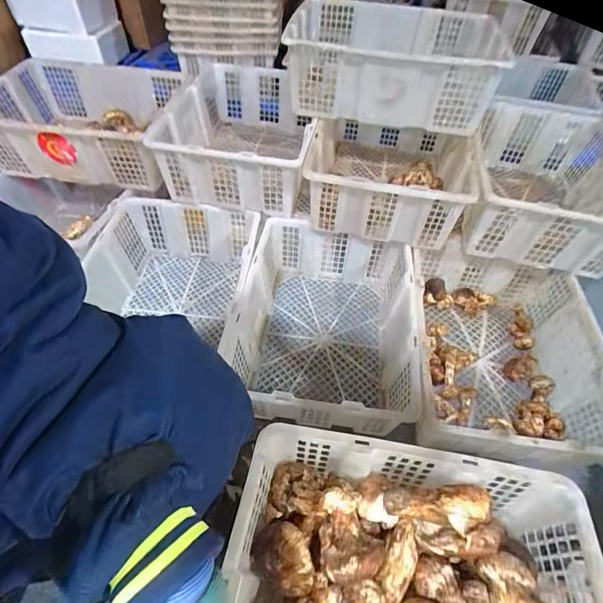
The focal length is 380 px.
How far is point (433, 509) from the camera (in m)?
0.39
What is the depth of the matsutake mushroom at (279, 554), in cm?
38.8
